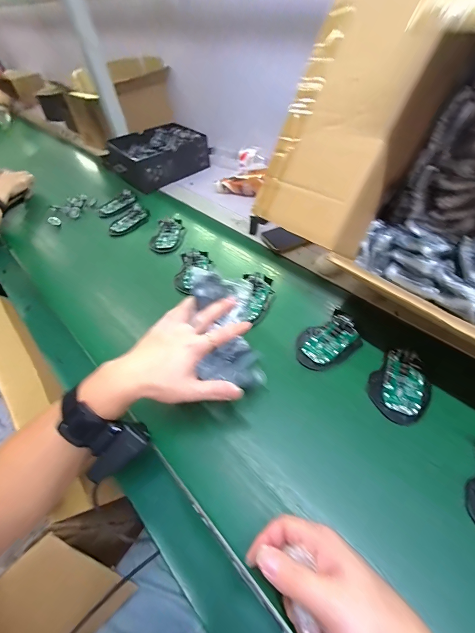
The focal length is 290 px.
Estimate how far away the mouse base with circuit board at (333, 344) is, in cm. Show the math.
Edges: (299, 362), (354, 324)
Real span: about 10.3 cm
Apparent span = sqrt((354 - 299)^2 + (362 - 324)^2) = 67 px
Distance = focal length * real span / apparent span = 290 * 10.3 / 67 = 44.6 cm
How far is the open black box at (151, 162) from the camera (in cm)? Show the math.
Edges: (106, 164), (207, 138)
Real span: about 31.1 cm
Apparent span = sqrt((207 - 106)^2 + (164 - 138)^2) = 104 px
Distance = focal length * real span / apparent span = 290 * 31.1 / 104 = 86.7 cm
